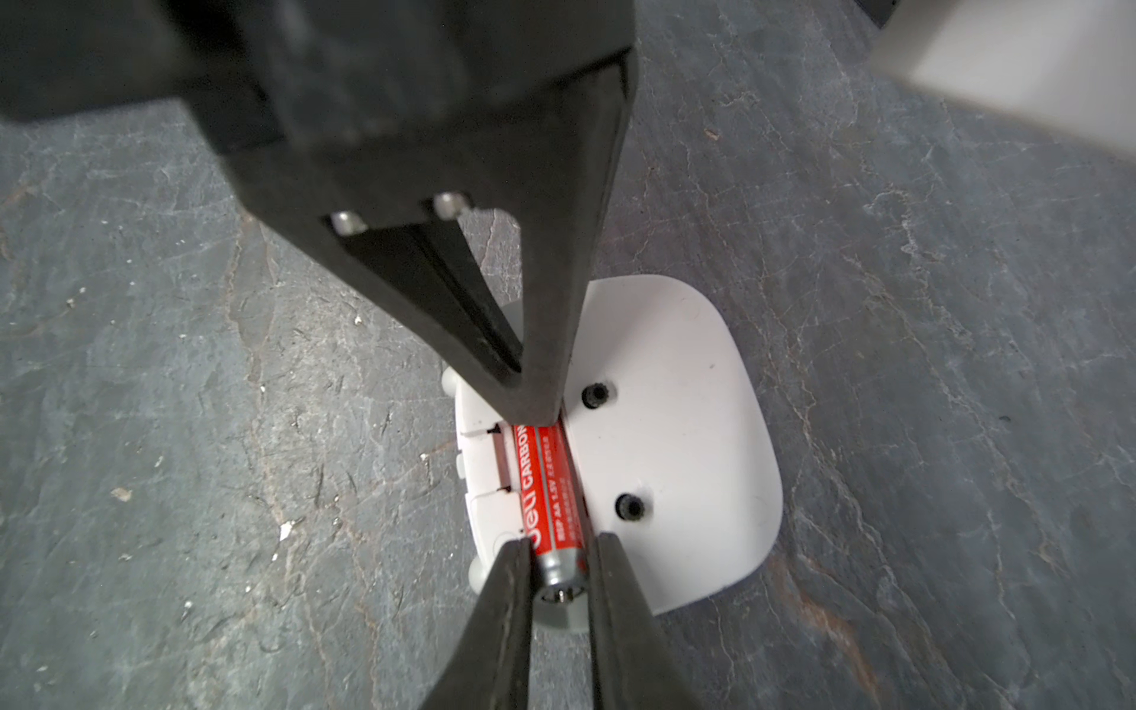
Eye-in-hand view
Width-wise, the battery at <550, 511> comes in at 1.5 cm.
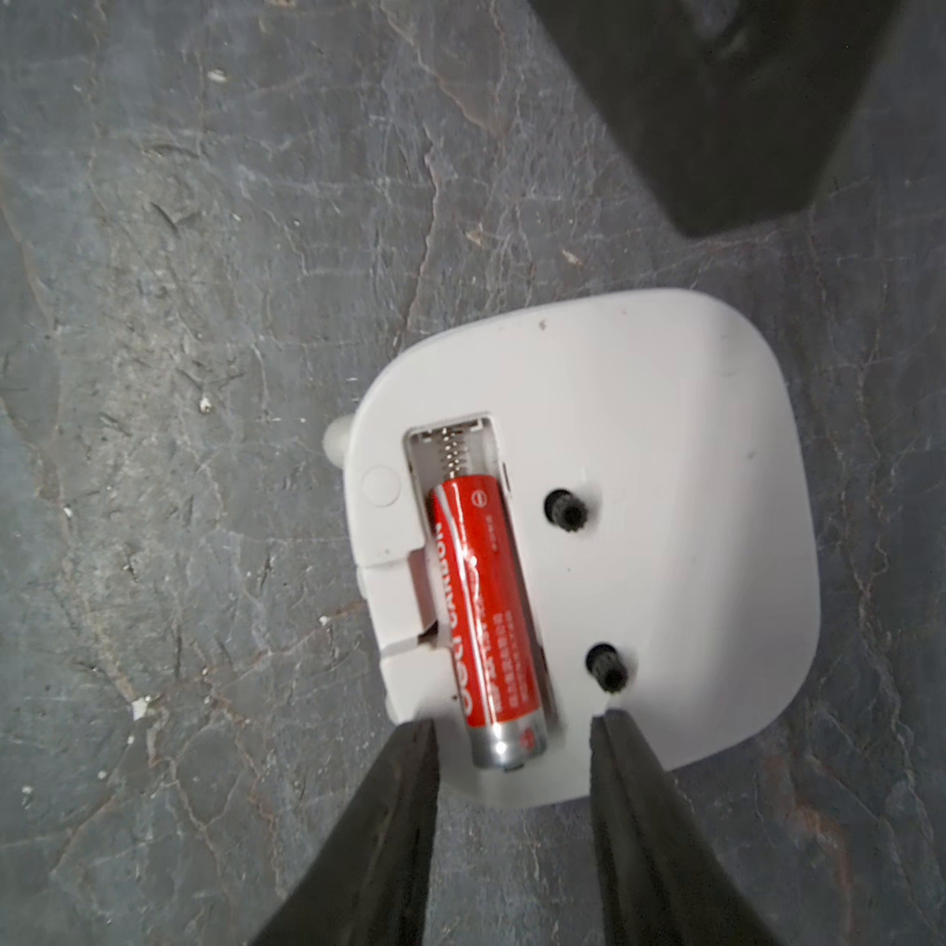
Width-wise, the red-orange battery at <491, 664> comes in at 1.4 cm.
